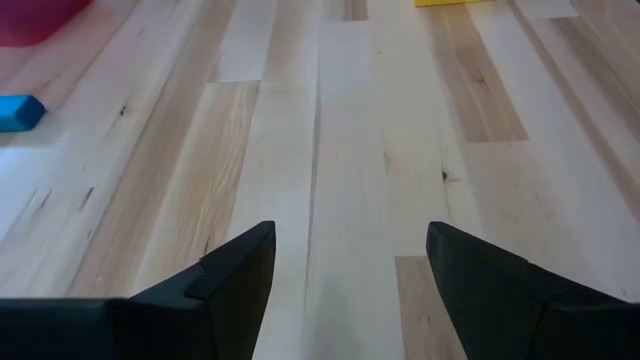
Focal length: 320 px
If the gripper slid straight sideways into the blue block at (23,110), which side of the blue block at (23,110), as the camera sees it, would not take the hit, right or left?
left
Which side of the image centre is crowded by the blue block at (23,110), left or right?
left
